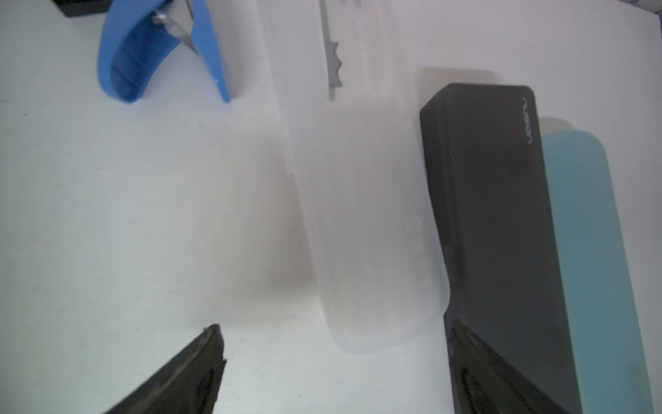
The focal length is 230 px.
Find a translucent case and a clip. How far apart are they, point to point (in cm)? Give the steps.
Translucent case: pixel (369, 233), depth ≈ 14.3 cm
Clip: pixel (161, 53), depth ≈ 11.9 cm
Offset in the image plane ≈ 14.3 cm
Depth offset = 14.3 - 11.9 = 2.4 cm
Total distance = √(offset in the image plane² + depth offset²) = √(14.3² + 2.4²) = 14.5 cm
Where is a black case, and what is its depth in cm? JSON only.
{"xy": [493, 215], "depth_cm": 13.8}
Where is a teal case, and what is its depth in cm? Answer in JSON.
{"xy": [591, 250], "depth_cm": 18.3}
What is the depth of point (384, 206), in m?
0.15
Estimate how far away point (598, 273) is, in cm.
18.3
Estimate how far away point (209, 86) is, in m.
0.13
